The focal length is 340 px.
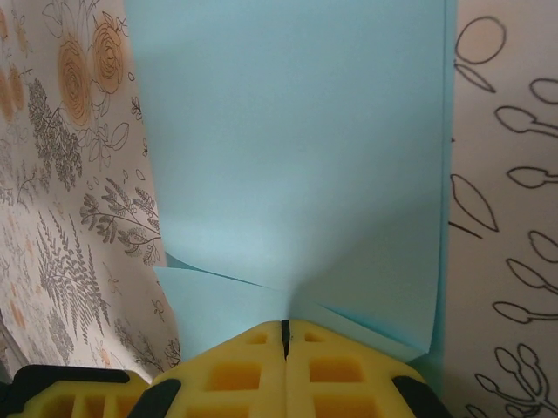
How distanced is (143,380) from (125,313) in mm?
48

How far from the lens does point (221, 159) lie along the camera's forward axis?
102mm

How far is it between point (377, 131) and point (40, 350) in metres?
0.46

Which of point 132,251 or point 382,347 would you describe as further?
point 132,251

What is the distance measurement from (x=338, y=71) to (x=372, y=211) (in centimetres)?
3.0

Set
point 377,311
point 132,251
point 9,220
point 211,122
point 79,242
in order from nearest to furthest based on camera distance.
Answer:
point 377,311 < point 211,122 < point 132,251 < point 79,242 < point 9,220

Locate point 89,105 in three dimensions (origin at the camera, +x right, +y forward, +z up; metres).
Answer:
(-0.088, 0.155, 0.047)

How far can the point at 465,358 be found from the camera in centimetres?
6.4

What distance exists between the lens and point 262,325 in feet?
0.28

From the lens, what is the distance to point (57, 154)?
0.20 metres

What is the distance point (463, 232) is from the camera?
60 mm

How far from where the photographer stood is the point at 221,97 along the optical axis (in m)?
0.10

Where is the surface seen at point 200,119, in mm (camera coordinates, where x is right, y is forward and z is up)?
(-25, 104, 27)

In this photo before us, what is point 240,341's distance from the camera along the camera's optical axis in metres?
0.08

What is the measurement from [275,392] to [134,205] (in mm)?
111

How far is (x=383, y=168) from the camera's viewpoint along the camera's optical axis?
69mm

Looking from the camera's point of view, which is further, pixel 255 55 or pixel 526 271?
pixel 255 55

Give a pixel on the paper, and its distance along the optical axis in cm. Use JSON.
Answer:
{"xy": [296, 148], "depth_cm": 8.3}
